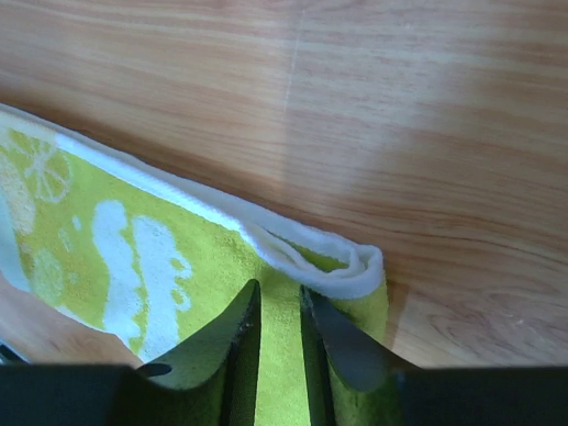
Prompt: Can you tell how much farther the camera is from the cloth near (x=136, y=258) than from the surface at (x=475, y=2), in metres? Reply in plain English.
Response: Close to 0.101 m.

Prompt: Can you tell how much farther the camera is from the surface at (x=92, y=194) than from the surface at (x=555, y=291), in metres? Reply in plain English.
Response: Close to 0.078 m.

Prompt: Can you tell how much farther the camera is from the surface at (x=48, y=155) than from the surface at (x=375, y=14), in metres? Reply in plain English.
Response: Close to 0.090 m.

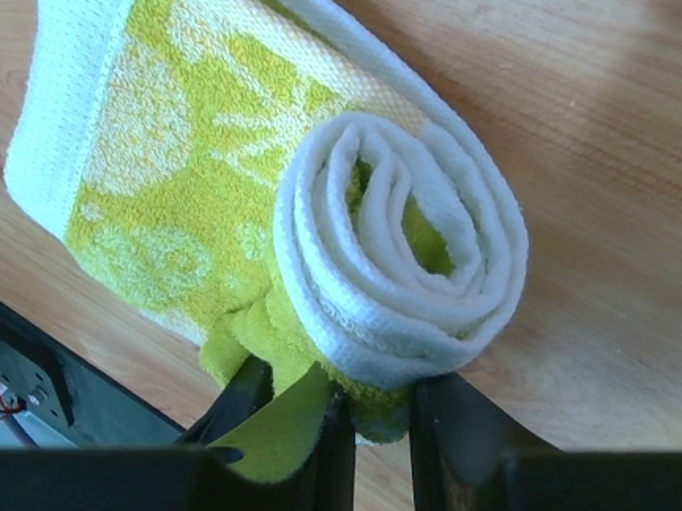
Prompt: Can you tell how much farther the camera is from the surface at (x=611, y=366) than from the surface at (x=243, y=16), in metres? Reply in plain English.
Response: Close to 0.021 m.

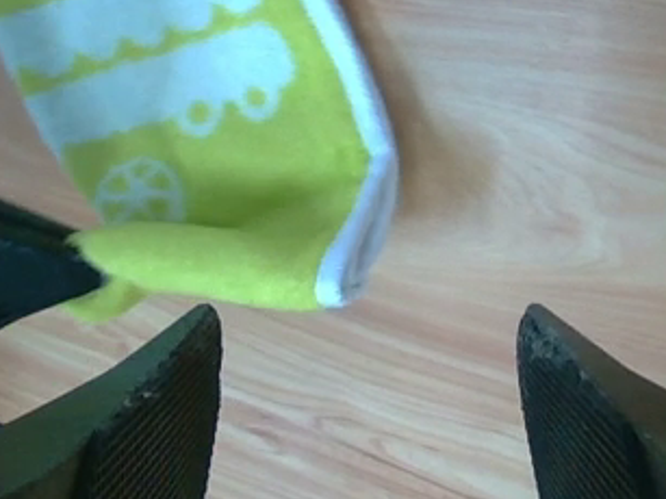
Prompt: Can you tell how much farther the camera is from the surface at (x=406, y=322) than from the cloth near (x=283, y=248), in metres? Reply in plain English.
Response: Close to 0.039 m.

